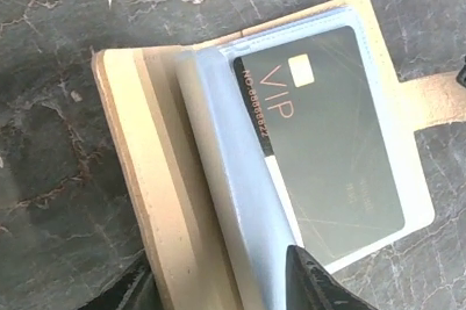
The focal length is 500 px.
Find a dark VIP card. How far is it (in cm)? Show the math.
Pixel: (301, 78)
Opposite edges: (292, 42), (356, 251)
Apparent size = √((356 − 292)² + (251 − 42)²) = 219 px
Physical size ≈ 8.5 cm
Distance = focal length × physical size / apparent size = 500 × 8.5 / 219 = 19.4 cm
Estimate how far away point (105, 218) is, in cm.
16.5
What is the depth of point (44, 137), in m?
0.154
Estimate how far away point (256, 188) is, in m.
0.151
